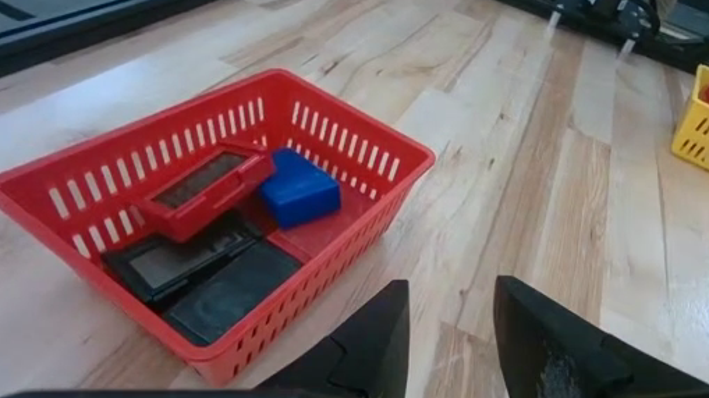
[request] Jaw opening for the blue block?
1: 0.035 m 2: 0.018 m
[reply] 1
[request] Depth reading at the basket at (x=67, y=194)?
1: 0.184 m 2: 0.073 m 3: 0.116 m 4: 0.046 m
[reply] 1
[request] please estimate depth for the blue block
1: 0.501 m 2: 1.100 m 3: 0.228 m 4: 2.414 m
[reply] 3
